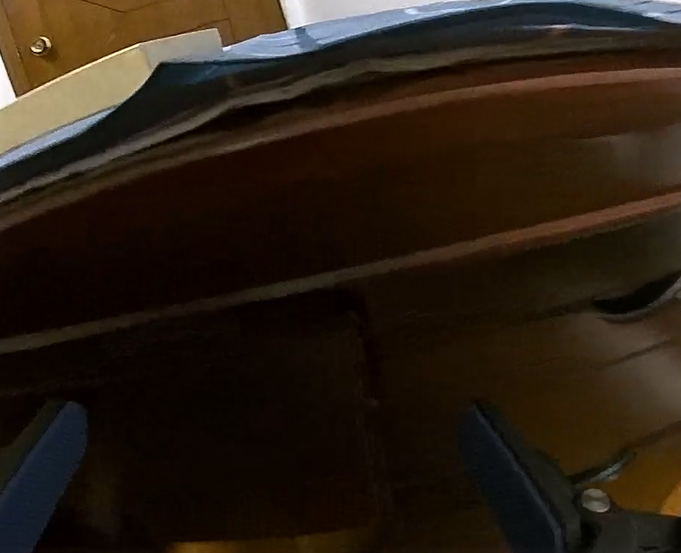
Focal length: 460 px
Q1. The spot at 625,62 is how far from the spot at 401,125? I need it in centimetres. Just the number.
A1. 7.4

Q2. Find out if the spot at 71,114 is farther than 40 centimetres from the camera
A2. no

Q3. Say the depth of the spot at 401,125. I need it in centimetres. Just the number.
A3. 10.0

Q4. What's the distance to the spot at 472,37 from the camera position? I need it in centimetres. Just the number.
A4. 10.3

Q5. Which one is closer up, the spot at 554,38 or the spot at 173,333?
A5. spot at 554,38

Q6. What distance separates the spot at 580,188 from the camera? I need it in centimetres. Just the number.
A6. 12.0

